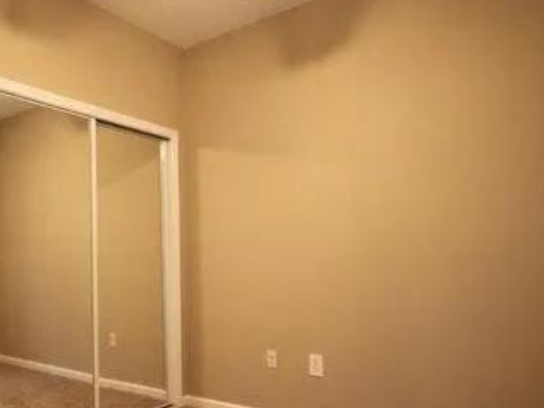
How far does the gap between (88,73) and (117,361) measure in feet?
6.63

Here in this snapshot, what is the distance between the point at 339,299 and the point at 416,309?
0.43 m

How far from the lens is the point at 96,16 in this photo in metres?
2.99

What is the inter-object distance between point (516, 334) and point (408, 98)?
1.34 metres

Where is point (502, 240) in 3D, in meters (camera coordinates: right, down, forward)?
(1.11, 0.19, 2.54)

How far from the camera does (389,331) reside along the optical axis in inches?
108

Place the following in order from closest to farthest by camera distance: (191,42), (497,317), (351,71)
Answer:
(497,317) < (351,71) < (191,42)

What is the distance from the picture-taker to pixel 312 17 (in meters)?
3.17

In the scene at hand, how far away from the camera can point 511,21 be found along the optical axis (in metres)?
2.63

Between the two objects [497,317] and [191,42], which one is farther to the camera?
[191,42]

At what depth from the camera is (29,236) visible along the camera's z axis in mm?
3247

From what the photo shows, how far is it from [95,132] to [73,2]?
2.60 feet

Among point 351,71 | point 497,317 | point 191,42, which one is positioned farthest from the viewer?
point 191,42

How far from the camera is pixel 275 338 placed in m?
3.10

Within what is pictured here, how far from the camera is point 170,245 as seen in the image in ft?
11.1

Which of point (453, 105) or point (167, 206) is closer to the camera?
point (453, 105)

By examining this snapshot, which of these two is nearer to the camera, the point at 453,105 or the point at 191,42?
the point at 453,105

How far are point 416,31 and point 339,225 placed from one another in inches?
44.8

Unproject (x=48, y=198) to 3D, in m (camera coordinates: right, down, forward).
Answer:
(-1.70, -0.05, 3.34)

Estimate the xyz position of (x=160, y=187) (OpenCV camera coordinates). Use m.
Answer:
(-0.85, -0.12, 3.47)

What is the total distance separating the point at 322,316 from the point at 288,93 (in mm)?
1446

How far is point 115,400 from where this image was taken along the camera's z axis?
123 inches

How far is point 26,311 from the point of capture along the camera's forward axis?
319 centimetres
